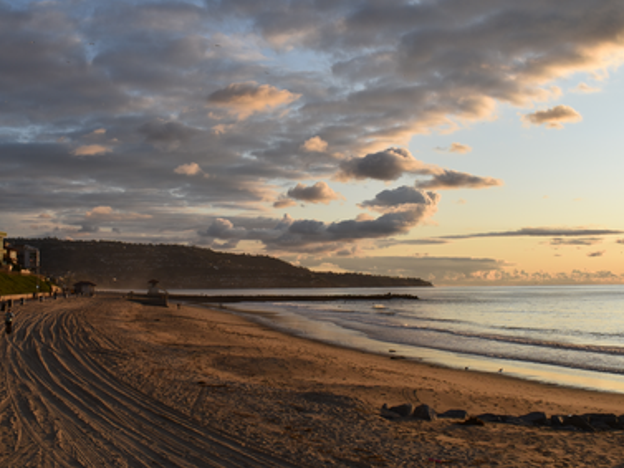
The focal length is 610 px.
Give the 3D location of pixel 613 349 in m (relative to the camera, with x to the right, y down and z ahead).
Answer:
(20.01, 7.73, 41.30)

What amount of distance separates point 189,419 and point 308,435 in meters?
3.14

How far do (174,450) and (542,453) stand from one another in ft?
26.8

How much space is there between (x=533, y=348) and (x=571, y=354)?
13.0 feet

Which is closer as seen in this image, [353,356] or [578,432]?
[578,432]

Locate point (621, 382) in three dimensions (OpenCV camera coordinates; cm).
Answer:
(1411, 682, 2838)

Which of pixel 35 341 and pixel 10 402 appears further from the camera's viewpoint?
pixel 35 341

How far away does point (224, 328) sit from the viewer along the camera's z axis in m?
54.1

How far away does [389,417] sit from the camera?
1728cm

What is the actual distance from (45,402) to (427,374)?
17563 mm

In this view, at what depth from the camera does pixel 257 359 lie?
29.9 meters

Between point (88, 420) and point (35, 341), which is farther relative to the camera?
point (35, 341)

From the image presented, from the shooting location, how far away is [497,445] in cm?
1461

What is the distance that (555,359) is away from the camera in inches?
1424

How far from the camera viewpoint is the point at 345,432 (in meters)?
15.1

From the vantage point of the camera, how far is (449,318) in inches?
3057

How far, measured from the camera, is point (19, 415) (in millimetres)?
14658

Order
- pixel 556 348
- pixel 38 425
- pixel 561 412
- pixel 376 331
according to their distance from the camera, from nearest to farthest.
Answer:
pixel 38 425 → pixel 561 412 → pixel 556 348 → pixel 376 331

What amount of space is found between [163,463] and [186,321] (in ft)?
163

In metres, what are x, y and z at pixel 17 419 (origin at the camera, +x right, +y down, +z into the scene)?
(-6.96, 4.39, 14.32)

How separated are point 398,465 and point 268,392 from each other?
28.8 ft

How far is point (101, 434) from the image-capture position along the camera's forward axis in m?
13.3

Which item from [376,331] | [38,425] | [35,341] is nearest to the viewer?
[38,425]
